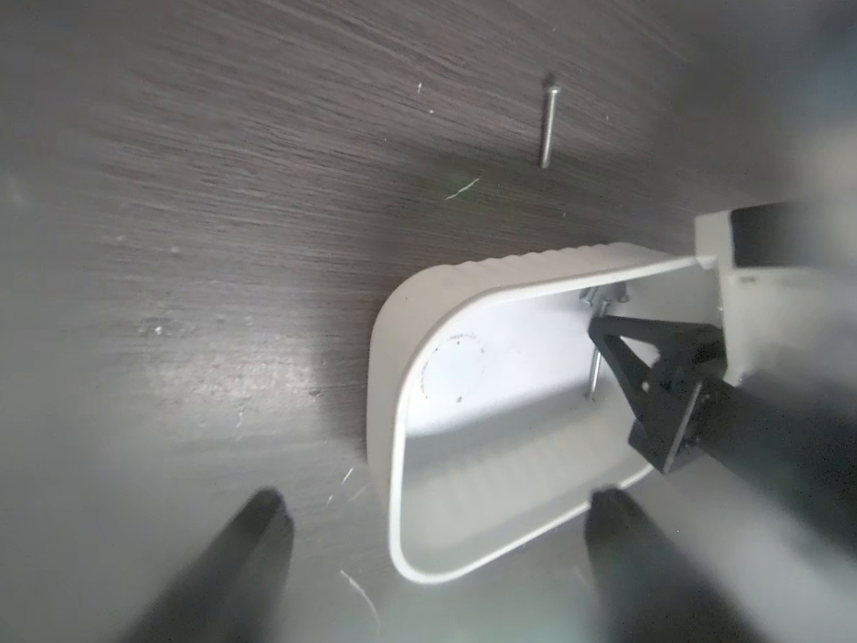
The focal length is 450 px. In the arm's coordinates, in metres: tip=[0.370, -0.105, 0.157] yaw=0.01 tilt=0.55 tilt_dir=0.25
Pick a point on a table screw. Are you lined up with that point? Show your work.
Table screw: pixel (548, 120)
Going straight down, the gripper lands at: (272, 295)
Offset right in the picture ≈ 0.161 m
Offset up in the picture ≈ 0.070 m
Picture right, in the arm's axes = (cos(yaw), sin(yaw)) = (cos(0.01), sin(0.01)) = (1.000, 0.010)
Picture up, in the arm's axes = (-sin(yaw), cos(yaw)) = (-0.010, 1.000)
Move = offset right × picture right + offset up × picture up = 0.161 × (1.000, 0.010) + 0.070 × (-0.010, 1.000) = (0.160, 0.072) m
New position = tip + move = (0.370, -0.105) + (0.160, 0.072) = (0.530, -0.033) m
Distance to move = √(0.160² + 0.072²) = 0.175 m
Lined up (within 0.02 m)? 0.175 ≥ 0.02, so no
